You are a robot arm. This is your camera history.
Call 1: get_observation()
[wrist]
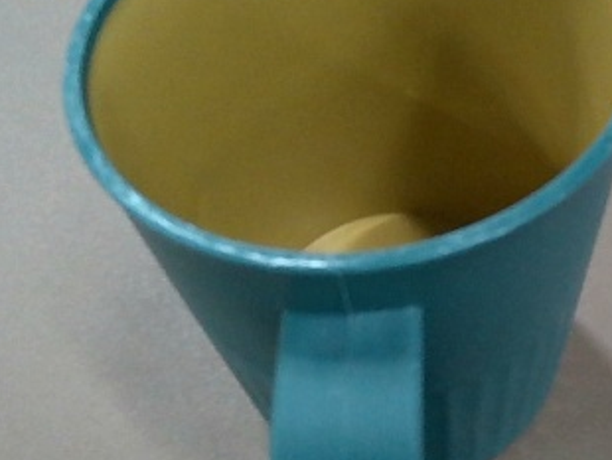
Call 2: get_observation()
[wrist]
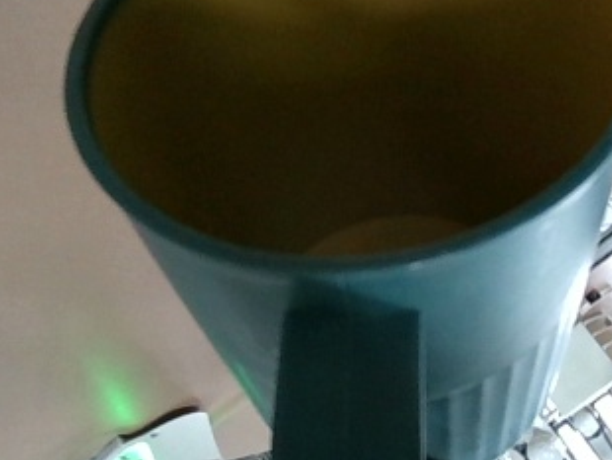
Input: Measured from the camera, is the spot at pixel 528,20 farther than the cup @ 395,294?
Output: Yes.
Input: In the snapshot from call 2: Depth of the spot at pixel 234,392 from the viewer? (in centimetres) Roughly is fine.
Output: 124
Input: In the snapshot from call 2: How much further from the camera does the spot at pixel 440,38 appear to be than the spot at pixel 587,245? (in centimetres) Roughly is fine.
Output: 4
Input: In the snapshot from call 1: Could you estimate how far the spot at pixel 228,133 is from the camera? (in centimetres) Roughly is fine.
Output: 16
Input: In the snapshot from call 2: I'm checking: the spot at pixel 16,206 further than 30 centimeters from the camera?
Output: Yes.
